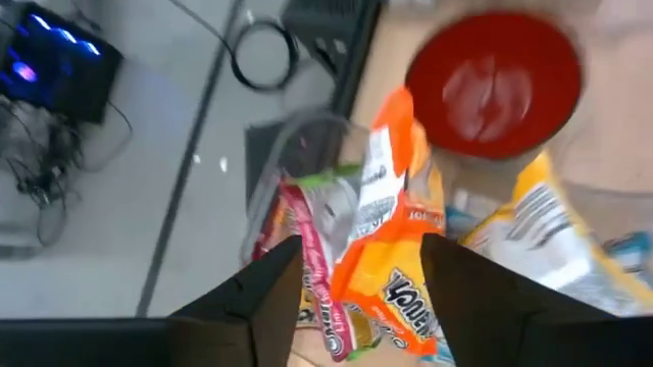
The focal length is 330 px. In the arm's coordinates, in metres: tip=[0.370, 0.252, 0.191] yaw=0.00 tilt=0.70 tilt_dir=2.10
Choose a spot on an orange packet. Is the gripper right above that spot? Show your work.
Orange packet: pixel (400, 240)
Going straight down, the gripper lands at: (389, 250)
Gap right in the image ≈ 0.004 m
Gap up in the image ≈ 0.005 m
Image right, in the arm's axes = (cos(yaw), sin(yaw)) = (cos(0.00), sin(0.00)) = (1.000, 0.000)
Image up, in the arm's axes = (-sin(yaw), cos(yaw)) = (0.000, 1.000)
Move = gap right · image right + gap up · image up = 0.004 · (1.000, 0.000) + 0.005 · (0.000, 1.000) = (0.004, 0.005) m
Target = tip + move = (0.370, 0.252) + (0.004, 0.005) = (0.374, 0.257) m
Length of the move = √(0.004² + 0.005²) = 0.006 m
Lined up (within 0.02 m)? 0.006 < 0.02, so yes
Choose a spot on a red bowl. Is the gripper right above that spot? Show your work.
Red bowl: pixel (495, 82)
Going straight down, the gripper lands at: (389, 250)
Gap right in the image ≈ 0.062 m
Gap up in the image ≈ 0.130 m
Image right, in the arm's axes = (cos(yaw), sin(yaw)) = (cos(0.00), sin(0.00)) = (1.000, 0.000)
Image up, in the arm's axes = (-sin(yaw), cos(yaw)) = (0.000, 1.000)
Move = gap right · image right + gap up · image up = 0.062 · (1.000, 0.000) + 0.130 · (0.000, 1.000) = (0.062, 0.130) m
Target = tip + move = (0.370, 0.252) + (0.062, 0.130) = (0.432, 0.382) m
Length of the move = √(0.062² + 0.130²) = 0.144 m
Lined up (within 0.02 m)? 0.144 ≥ 0.02, so no
